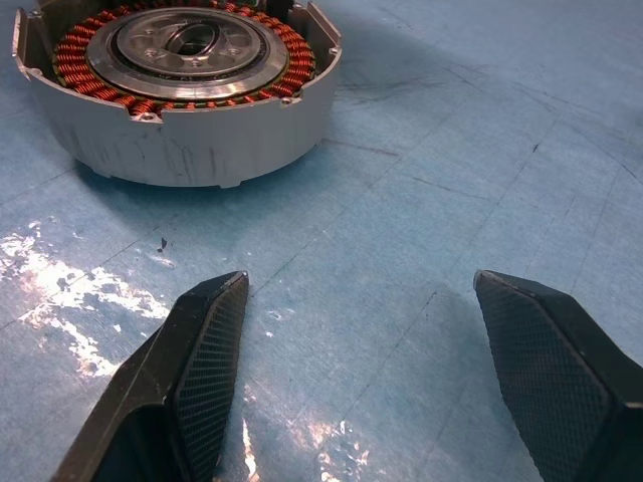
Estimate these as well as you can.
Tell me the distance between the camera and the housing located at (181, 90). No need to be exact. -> About 11 cm
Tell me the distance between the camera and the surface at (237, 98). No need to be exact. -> About 11 cm
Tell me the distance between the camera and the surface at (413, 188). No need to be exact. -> About 14 cm
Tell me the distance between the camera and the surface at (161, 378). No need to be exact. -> About 6 cm
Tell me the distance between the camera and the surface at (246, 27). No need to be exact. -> About 13 cm
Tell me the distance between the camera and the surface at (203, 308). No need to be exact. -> About 7 cm
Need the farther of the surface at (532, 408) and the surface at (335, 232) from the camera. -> The surface at (335, 232)
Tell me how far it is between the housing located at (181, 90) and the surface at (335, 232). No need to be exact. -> About 6 cm
